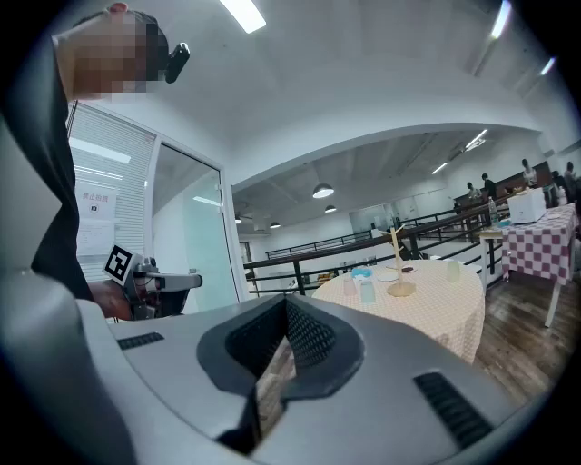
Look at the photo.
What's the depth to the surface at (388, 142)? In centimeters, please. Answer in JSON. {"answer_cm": 325.3}
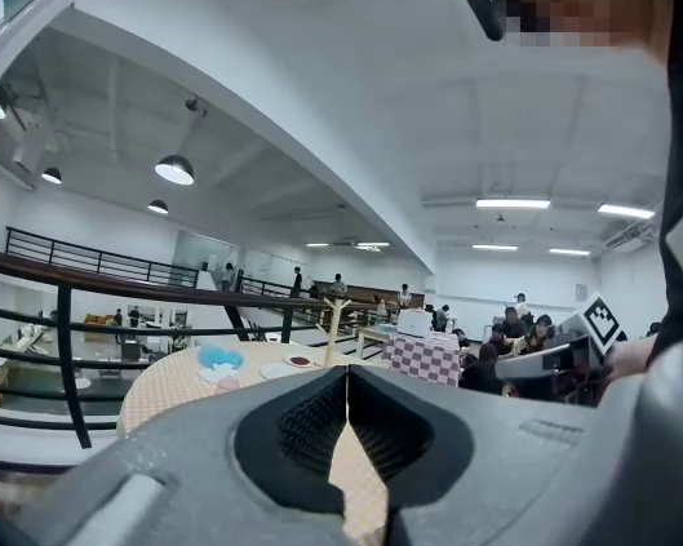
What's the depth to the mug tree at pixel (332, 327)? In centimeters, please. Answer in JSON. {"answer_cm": 59.9}
